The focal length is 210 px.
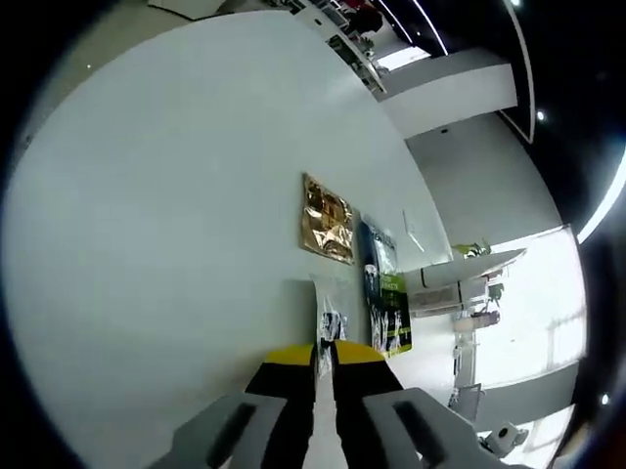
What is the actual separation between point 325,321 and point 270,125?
155 mm

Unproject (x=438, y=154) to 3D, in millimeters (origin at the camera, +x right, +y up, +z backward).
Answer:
(1777, 1424, -2571)

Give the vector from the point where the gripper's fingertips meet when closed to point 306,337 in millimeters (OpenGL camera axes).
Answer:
(-8, -7, 1)

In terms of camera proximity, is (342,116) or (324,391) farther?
(342,116)

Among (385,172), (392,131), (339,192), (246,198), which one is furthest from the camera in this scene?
(392,131)

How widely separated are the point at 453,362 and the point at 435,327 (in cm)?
63.9

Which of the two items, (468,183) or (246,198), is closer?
(246,198)

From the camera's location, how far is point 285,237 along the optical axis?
0.131 metres

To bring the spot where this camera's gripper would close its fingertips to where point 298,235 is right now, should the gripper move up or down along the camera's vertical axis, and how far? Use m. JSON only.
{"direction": "up", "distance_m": 0.059}

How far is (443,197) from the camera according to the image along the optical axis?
241.4cm

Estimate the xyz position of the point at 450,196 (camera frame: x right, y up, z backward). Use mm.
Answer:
(1729, 690, -2353)

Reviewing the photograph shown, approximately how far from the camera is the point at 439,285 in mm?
226

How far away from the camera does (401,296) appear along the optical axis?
236 mm

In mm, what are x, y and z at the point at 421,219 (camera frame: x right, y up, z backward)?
(284, 82, -545)

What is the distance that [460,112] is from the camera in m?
1.734

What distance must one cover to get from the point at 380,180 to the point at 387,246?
13.4cm

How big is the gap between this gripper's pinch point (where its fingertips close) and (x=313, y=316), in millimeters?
11

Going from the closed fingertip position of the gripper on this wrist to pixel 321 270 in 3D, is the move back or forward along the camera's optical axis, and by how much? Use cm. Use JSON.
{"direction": "forward", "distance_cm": 2.6}

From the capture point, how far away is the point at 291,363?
0.083 metres

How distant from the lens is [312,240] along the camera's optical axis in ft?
0.482

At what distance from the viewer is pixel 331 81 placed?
0.965 feet

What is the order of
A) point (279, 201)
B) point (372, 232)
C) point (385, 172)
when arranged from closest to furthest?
point (279, 201) → point (372, 232) → point (385, 172)

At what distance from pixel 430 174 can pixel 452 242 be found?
42.75 inches

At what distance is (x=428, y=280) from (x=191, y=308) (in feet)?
0.826

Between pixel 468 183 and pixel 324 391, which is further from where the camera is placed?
pixel 468 183

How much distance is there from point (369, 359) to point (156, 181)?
132 mm

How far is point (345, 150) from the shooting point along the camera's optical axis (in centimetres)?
24.0
